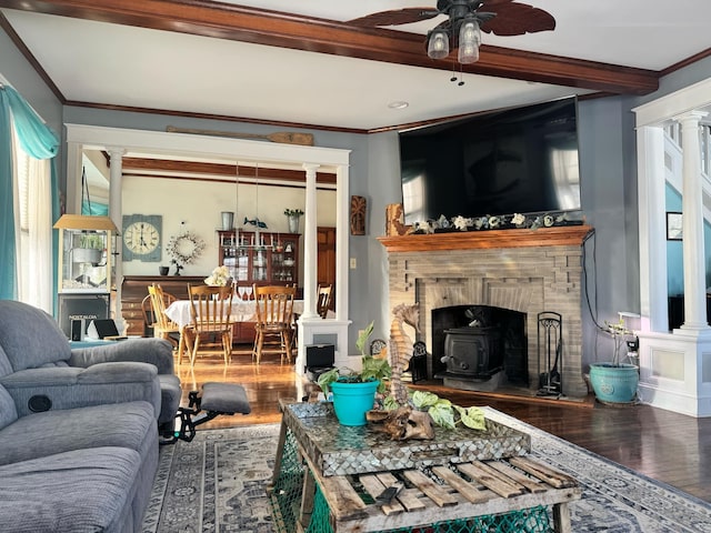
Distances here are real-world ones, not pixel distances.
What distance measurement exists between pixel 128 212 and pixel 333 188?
348 cm

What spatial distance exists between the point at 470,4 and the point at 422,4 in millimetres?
594

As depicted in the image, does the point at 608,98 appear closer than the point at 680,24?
No

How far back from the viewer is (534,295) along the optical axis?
4801 millimetres

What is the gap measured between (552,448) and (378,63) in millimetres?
3007

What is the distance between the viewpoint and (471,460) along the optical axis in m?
1.75

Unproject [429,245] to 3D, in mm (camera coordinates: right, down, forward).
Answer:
(750, -209, 5254)

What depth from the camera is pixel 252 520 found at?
7.13ft

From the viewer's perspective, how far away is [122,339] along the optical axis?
388 cm

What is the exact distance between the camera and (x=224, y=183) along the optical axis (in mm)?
8961

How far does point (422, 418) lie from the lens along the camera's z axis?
1.81m

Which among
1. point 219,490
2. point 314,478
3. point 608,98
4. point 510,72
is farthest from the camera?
point 608,98

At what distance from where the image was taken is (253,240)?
891 cm

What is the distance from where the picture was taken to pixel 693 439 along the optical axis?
332 cm

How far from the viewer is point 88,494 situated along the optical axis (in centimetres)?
130

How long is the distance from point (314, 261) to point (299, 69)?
92.0 inches

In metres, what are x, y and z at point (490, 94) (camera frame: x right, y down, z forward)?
(1.24, -1.58, 4.77)

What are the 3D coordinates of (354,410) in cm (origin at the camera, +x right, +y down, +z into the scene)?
(0, 55, 196)

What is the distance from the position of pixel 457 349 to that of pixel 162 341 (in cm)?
275

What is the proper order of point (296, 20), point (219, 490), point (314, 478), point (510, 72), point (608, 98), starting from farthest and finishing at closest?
point (608, 98)
point (510, 72)
point (296, 20)
point (219, 490)
point (314, 478)

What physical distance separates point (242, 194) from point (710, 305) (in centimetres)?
691

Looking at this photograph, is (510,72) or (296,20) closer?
(296,20)

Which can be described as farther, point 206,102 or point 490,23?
point 206,102
